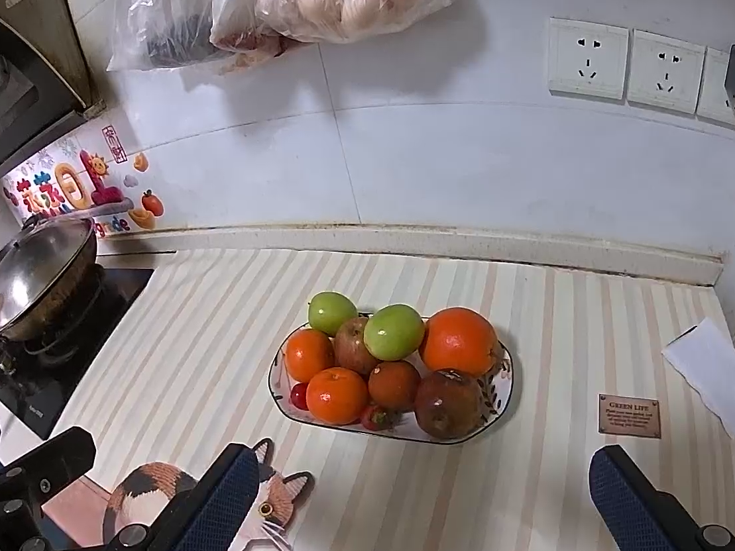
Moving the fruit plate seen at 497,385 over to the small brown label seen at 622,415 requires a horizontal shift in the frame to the right.
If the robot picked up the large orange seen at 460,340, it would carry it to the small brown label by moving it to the right in the frame.
